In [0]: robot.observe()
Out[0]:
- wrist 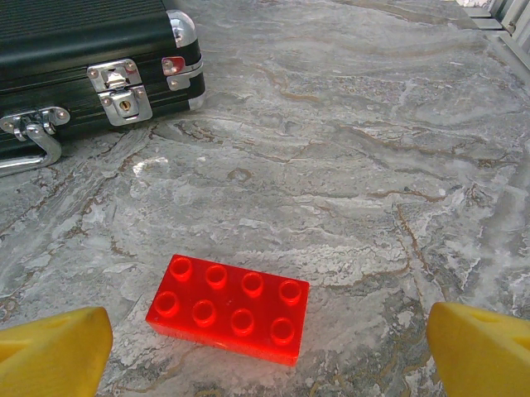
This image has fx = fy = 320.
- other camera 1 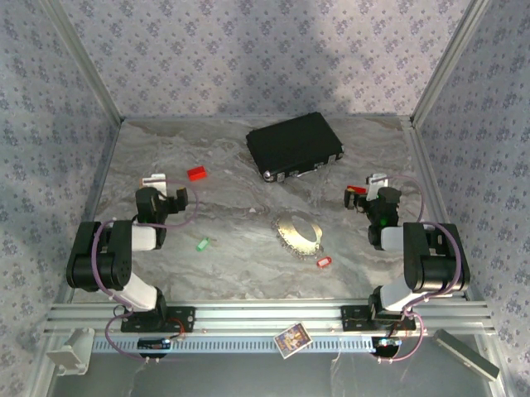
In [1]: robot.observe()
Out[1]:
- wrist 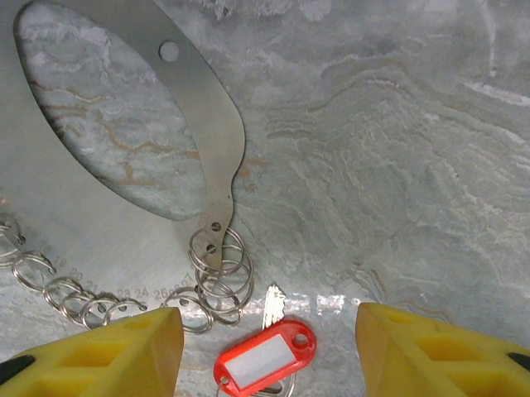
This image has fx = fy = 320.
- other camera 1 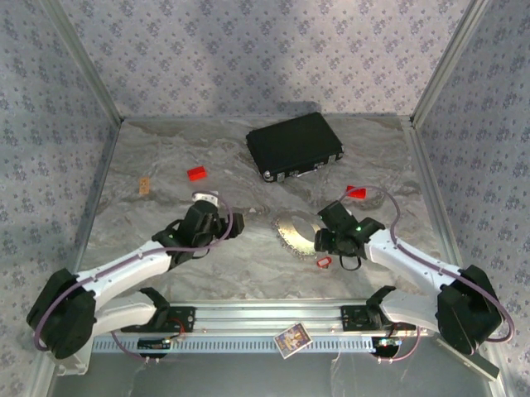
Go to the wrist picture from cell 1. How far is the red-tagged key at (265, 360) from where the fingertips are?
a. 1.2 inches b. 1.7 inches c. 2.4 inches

c.

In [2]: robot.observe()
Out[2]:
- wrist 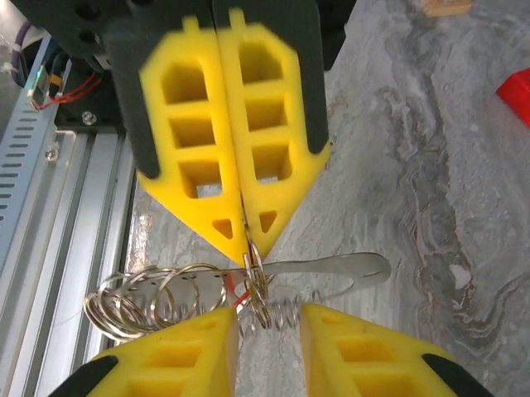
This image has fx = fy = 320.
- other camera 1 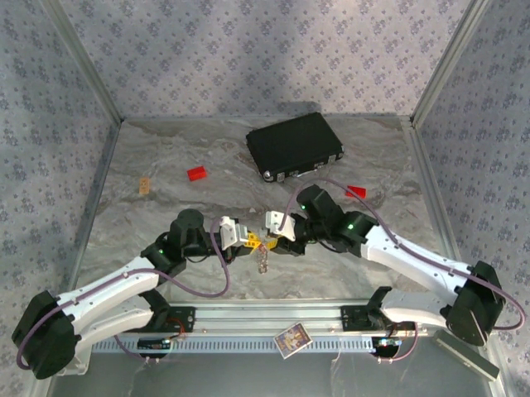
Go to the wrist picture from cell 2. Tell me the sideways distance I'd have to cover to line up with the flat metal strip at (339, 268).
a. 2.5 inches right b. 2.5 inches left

a.

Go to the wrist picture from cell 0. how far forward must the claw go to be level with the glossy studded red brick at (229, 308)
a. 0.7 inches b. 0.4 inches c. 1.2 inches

c.

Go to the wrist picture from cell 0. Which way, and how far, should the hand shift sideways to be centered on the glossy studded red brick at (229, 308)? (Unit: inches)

0.6 inches left

